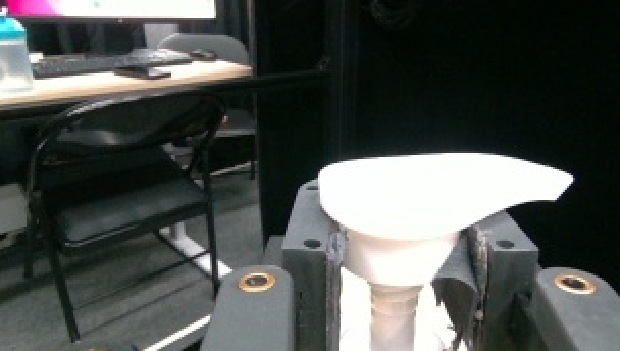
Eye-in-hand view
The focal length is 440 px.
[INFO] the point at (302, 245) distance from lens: 8.3 cm
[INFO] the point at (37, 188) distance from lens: 102.4 cm
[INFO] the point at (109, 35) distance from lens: 149.9 cm
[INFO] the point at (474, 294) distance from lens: 8.3 cm
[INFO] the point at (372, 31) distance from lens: 131.5 cm
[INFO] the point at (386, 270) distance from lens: 8.9 cm
